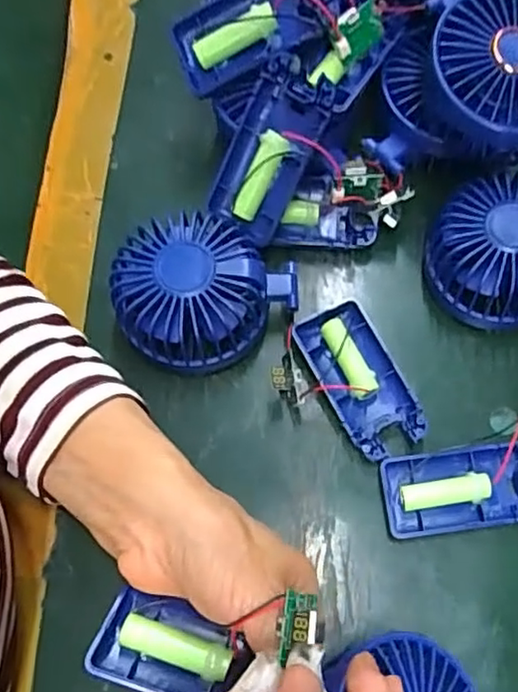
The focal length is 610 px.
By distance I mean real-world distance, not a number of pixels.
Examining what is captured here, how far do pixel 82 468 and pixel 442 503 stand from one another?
18.6 cm

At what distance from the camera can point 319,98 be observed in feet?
1.177

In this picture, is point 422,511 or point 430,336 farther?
point 430,336

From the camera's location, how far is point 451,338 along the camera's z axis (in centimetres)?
37.2

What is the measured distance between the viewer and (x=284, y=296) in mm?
358

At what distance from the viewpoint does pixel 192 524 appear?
24.1cm

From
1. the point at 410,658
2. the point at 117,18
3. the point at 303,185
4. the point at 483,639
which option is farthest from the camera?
the point at 117,18

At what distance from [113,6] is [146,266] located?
0.246m

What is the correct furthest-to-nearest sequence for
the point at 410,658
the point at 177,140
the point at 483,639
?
the point at 177,140 > the point at 483,639 > the point at 410,658

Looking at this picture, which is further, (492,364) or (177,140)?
(177,140)

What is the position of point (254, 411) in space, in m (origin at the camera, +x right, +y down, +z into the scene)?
(-0.001, 0.040, 0.362)

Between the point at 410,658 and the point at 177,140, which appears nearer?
the point at 410,658

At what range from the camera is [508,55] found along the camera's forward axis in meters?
0.344

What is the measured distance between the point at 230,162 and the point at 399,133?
0.348 feet

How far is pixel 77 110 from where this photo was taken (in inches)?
18.07

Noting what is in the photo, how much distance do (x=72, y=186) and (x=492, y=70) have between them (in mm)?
257

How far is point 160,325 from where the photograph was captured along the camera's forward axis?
13.48 inches

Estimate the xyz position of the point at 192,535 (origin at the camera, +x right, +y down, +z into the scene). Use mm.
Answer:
(-26, 76, 238)

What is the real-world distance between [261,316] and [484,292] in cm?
12.7

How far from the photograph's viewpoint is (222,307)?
0.342 m

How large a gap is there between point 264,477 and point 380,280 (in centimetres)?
14.4

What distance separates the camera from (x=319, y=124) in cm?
36.2

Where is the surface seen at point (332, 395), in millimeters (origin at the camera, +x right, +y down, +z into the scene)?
(42, 29, 346)
